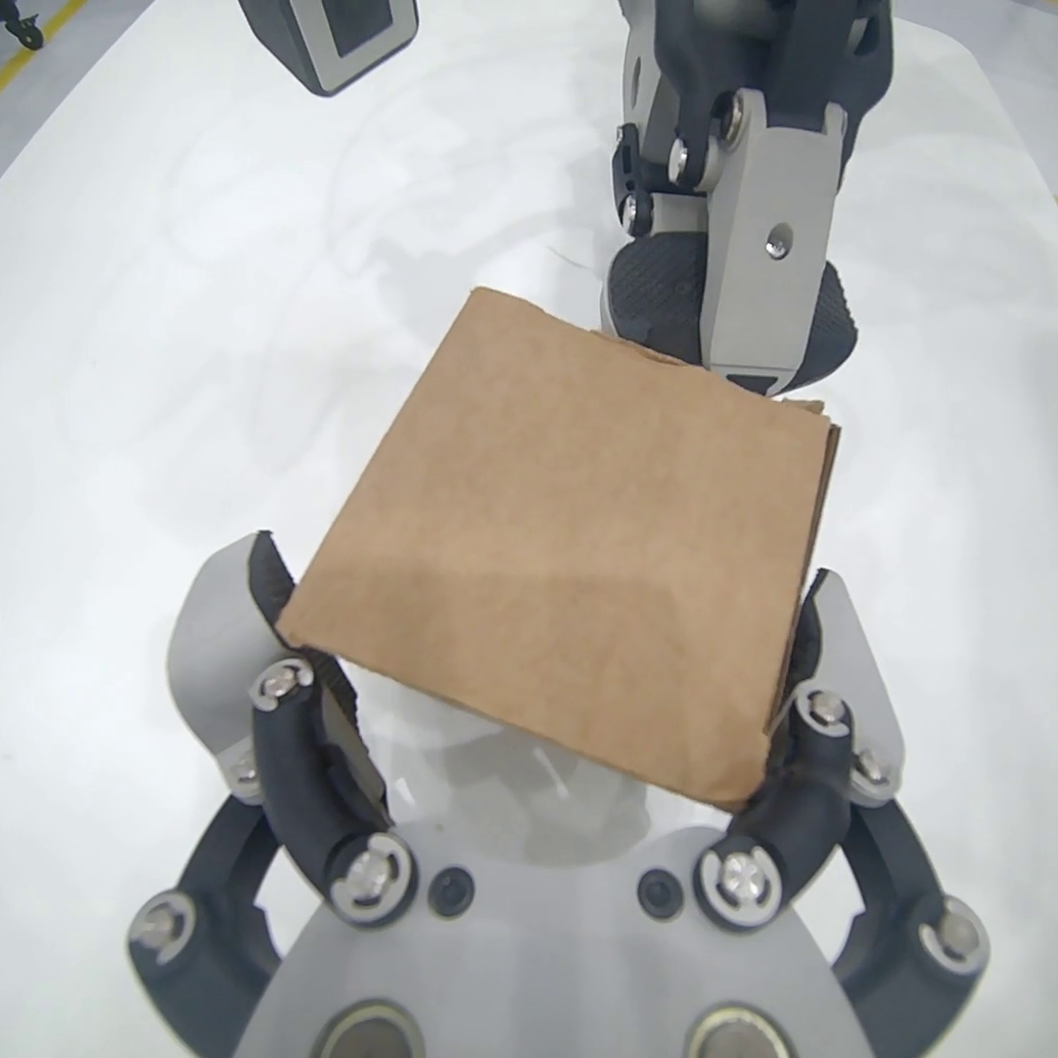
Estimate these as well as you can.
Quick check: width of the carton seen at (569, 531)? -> I'd estimate 84 millimeters.
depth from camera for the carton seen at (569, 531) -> Depth: 92 millimeters.
